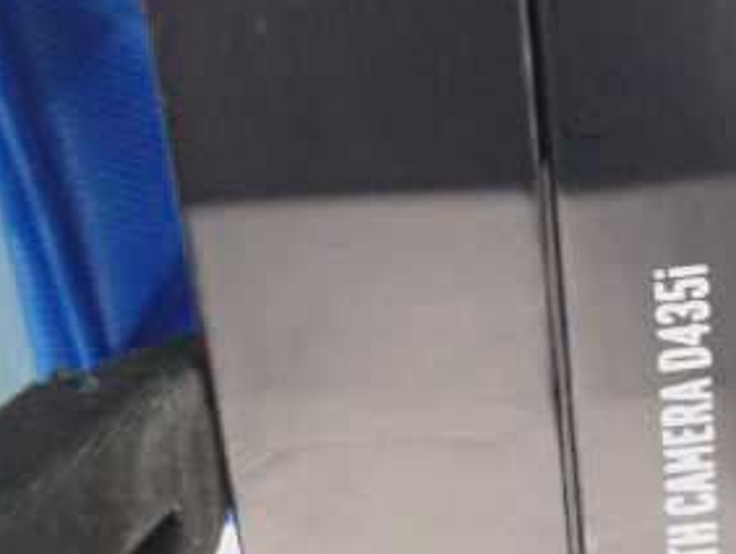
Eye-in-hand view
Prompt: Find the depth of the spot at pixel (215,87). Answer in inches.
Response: Looks like 5.3 inches.

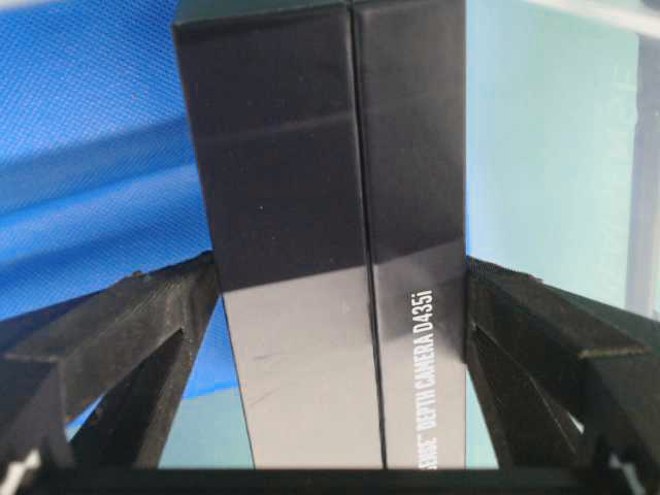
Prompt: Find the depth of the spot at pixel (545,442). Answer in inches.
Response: Looks like 4.8 inches.

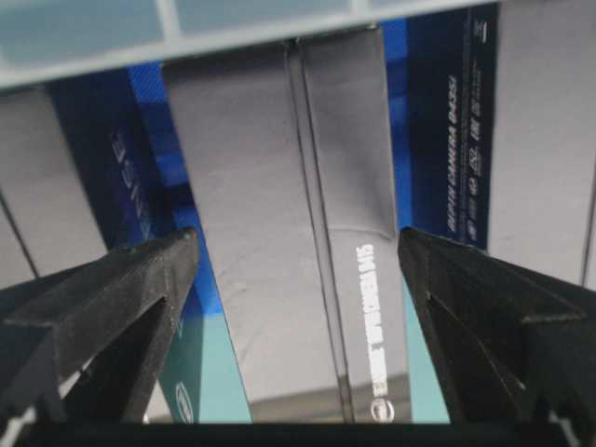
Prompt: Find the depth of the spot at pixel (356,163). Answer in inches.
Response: Looks like 6.3 inches.

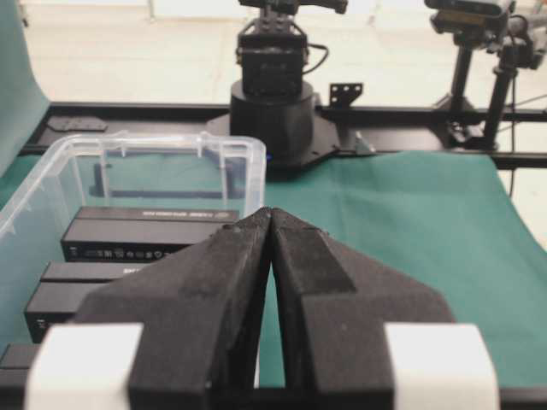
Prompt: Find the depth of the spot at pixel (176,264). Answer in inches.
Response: Looks like 4.4 inches.

